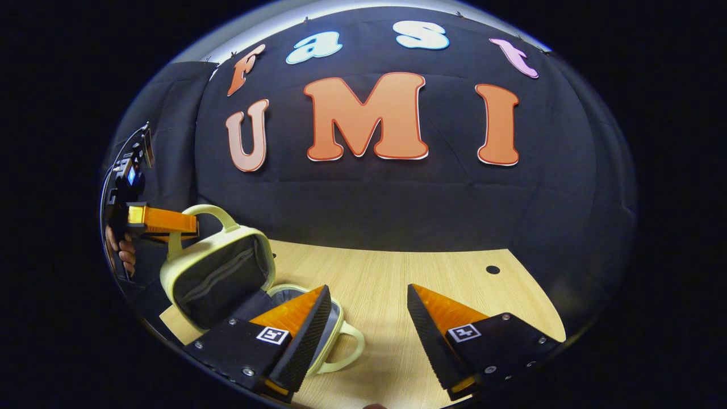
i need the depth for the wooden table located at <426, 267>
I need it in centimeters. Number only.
55.4

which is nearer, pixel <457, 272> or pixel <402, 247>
pixel <457, 272>

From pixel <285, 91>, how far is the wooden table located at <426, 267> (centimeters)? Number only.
83.8

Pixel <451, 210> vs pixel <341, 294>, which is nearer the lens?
pixel <341, 294>

